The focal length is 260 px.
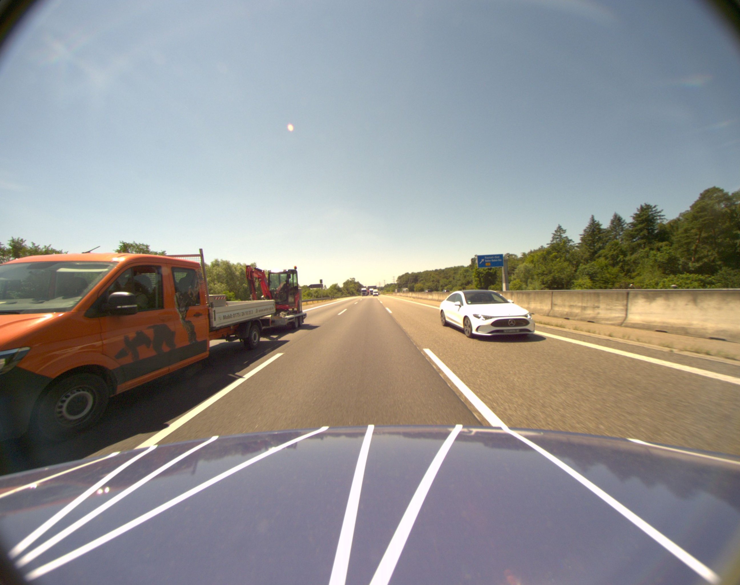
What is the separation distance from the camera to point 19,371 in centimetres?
264

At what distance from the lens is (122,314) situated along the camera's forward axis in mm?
3514

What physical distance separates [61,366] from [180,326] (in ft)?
5.69

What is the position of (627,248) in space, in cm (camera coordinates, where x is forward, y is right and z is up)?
(6286, 6201, 1126)

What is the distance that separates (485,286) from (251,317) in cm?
7458

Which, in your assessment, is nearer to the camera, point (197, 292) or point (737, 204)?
point (197, 292)

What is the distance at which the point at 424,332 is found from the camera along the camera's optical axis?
1022 cm

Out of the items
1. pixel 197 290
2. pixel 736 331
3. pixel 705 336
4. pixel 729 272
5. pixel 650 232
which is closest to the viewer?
pixel 197 290

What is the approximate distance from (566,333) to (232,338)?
10.5 m

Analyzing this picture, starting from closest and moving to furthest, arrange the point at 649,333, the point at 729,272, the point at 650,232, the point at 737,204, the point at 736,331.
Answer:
the point at 736,331
the point at 649,333
the point at 729,272
the point at 737,204
the point at 650,232

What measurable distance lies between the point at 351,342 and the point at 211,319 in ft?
13.8

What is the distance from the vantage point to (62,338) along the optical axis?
9.59ft

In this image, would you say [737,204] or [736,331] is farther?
[737,204]

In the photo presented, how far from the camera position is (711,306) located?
6.40m

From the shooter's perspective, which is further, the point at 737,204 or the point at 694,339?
the point at 737,204

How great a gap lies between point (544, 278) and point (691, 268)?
22.9 meters

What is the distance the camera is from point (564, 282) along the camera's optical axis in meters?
49.3

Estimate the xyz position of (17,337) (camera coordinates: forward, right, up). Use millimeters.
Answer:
(2807, -3824, -457)

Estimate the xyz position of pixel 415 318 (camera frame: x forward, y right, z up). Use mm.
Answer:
(15074, 2548, -1344)

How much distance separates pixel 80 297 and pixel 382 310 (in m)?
19.0

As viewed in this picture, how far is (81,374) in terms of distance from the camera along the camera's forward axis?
3008mm

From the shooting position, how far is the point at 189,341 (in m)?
4.80

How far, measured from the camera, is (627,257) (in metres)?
62.5
